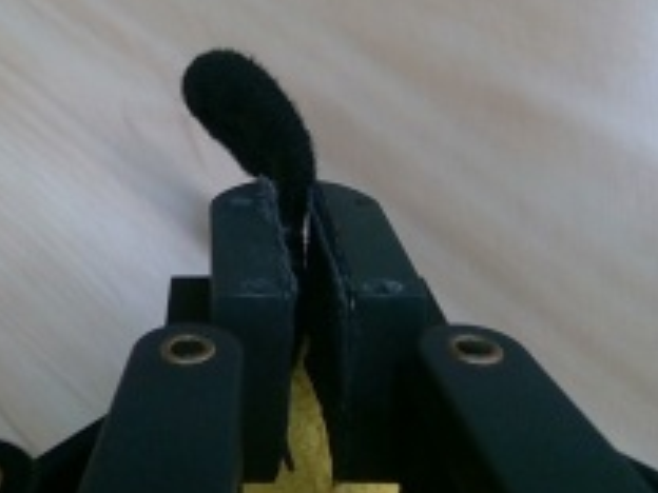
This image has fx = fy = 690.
Which of the spot at (128,469) and the spot at (298,478) is the camera farther from?
the spot at (298,478)

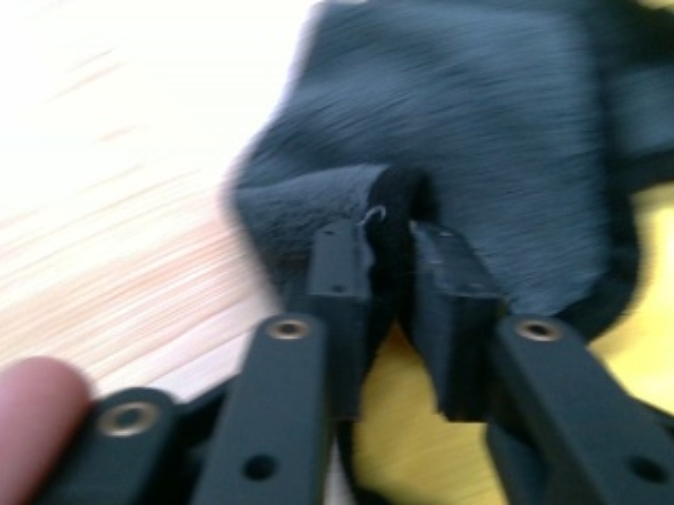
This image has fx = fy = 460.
Which of the spot at (361,295) and the spot at (430,93) is the camera farther from?
the spot at (430,93)

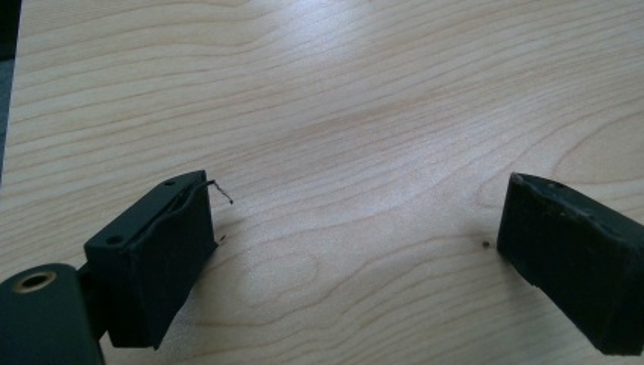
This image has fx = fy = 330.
Which of the spot at (415,244) and the spot at (529,75) is the camera farther from?
the spot at (529,75)

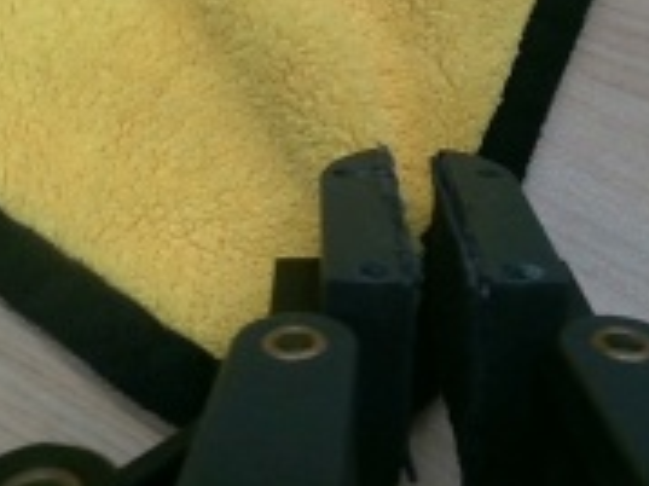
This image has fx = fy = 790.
Which of the spot at (440,440) and the spot at (505,12) is the camera farther from?
the spot at (505,12)

